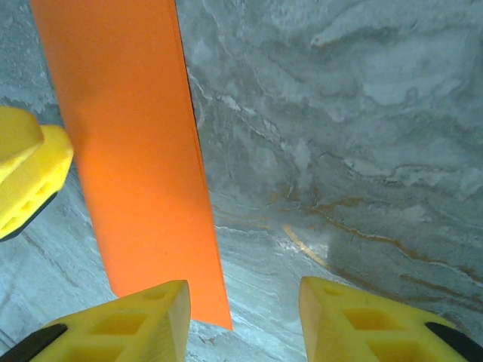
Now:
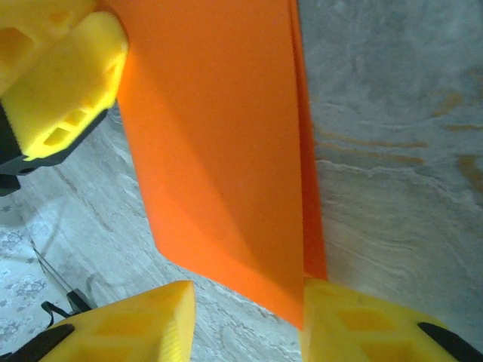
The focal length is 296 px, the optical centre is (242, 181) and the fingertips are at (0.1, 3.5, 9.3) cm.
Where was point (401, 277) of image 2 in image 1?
[274, 296]
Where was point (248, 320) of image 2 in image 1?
[193, 348]
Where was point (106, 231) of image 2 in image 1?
[71, 287]
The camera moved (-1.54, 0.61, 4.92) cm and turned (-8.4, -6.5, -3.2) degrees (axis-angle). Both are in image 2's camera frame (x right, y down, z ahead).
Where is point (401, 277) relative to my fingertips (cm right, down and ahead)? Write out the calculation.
In image 1: (274, 296)
Lens distortion: small
Corrected for the turn = (274, 296) rotated by (8.4, 6.5, 3.2) degrees = (301, 252)
Disparity in x = 301 - 401 = -100 px
Pixels from centre = 301 - 242 = 59 px
Depth = (focal length * move right - pixels from centre * move ahead) / disparity = (296 * (-1.54) - 59 * 4.92) / (-100) = (-455.84 - 290.28) / (-100) = -746.12 / (-100) = 7.5 cm
Right of the camera = (x - centre x) * depth / focal length = (401 - 242) * 7.5 / 296 = 4.0 cm
Down from the camera = (y - centre y) * depth / focal length = (277 - 181) * 7.5 / 296 = 2.4 cm
Offset = (right, down, depth) - fingertips = (4.0, 2.4, 7.5) - (0.1, 3.5, 9.3) = (3.9, -1.1, -1.8) cm
Would the fingertips close on that exact spot? maybe
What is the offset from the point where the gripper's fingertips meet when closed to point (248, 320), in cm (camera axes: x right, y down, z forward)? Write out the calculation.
In image 1: (193, 348)
Lens distortion: small
Corrected for the turn = (193, 348) rotated by (8.4, 6.5, 3.2) degrees = (222, 291)
Disparity in y = 291 - 320 = -29 px
Pixels from centre = 291 - 181 = 110 px
Depth = (focal length * move down - pixels from centre * move ahead) / disparity = (296 * 0.61 - 110 * 4.92) / (-29) = (180.56 - 541.2) / (-29) = -360.64 / (-29) = 12.4 cm
Right of the camera = (x - centre x) * depth / focal length = (248 - 242) * 12.4 / 296 = 0.3 cm
Down from the camera = (y - centre y) * depth / focal length = (320 - 181) * 12.4 / 296 = 5.8 cm
Offset = (right, down, depth) - fingertips = (0.3, 5.8, 12.4) - (0.1, 3.5, 9.3) = (0.2, 2.3, 3.1) cm
Would the fingertips close on that exact spot? no
